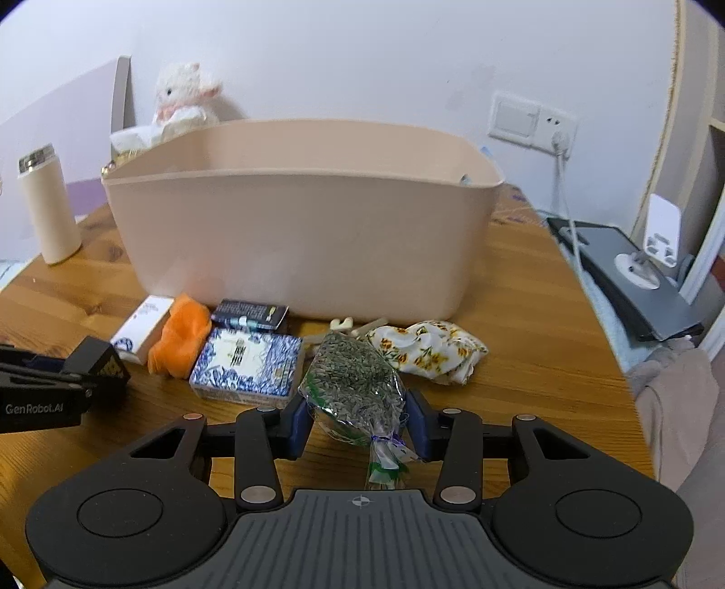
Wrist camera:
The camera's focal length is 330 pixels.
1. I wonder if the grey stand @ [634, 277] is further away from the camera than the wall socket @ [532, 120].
no
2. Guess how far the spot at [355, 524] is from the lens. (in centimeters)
5.0 centimeters
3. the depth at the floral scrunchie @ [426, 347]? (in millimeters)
207 millimeters
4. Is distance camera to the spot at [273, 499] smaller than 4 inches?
yes
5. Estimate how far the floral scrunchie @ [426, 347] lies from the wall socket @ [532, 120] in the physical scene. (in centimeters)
56.0 centimeters
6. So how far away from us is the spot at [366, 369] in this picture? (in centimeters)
13.8 centimeters
